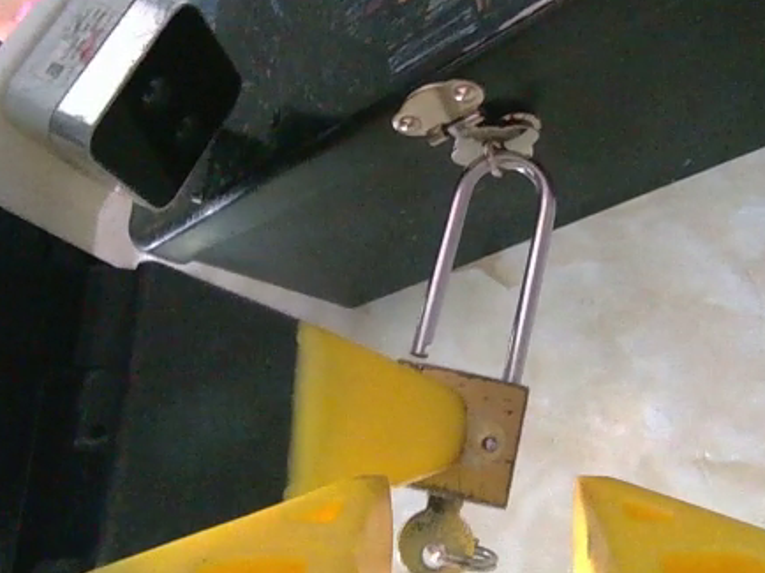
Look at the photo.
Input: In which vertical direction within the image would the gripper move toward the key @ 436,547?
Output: Down.
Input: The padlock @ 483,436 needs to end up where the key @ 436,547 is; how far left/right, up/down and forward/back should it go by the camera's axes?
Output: Left: 0.010 meters, down: 0.022 meters and back: 0.002 meters.
